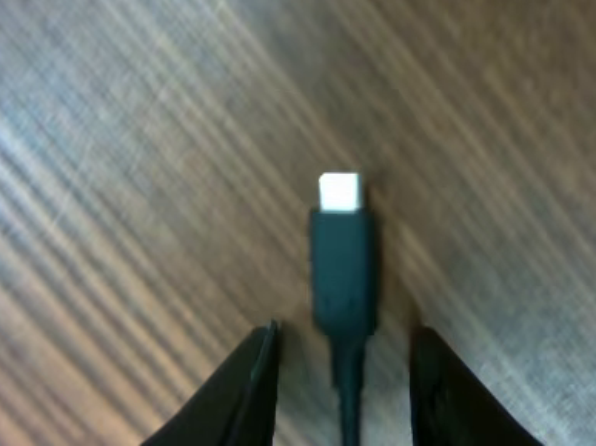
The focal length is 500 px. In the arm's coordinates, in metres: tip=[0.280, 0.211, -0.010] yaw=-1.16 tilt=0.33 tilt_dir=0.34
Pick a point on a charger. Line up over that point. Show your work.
Charger: at (341, 254)
Spot straight below the gripper: (343, 351)
Gap right in the picture ~ 0.000 m
Gap up in the picture ~ 0.020 m
Picture right, in the arm's axes = (cos(yaw), sin(yaw)) = (cos(-1.16), sin(-1.16)) = (0.399, -0.917)
Picture up, in the arm's axes = (-sin(yaw), cos(yaw)) = (0.917, 0.399)
Move = gap right * picture right + gap up * picture up = 0.000 * (0.399, -0.917) + 0.020 * (0.917, 0.399) = (0.018, 0.008) m
New position = tip + move = (0.280, 0.211) + (0.018, 0.008) = (0.298, 0.219) m
Distance to move = sqrt(0.018**2 + 0.008**2) = 0.01970 m
Already lined up (within 0.02 m)? 0.01970 < 0.02, so yes
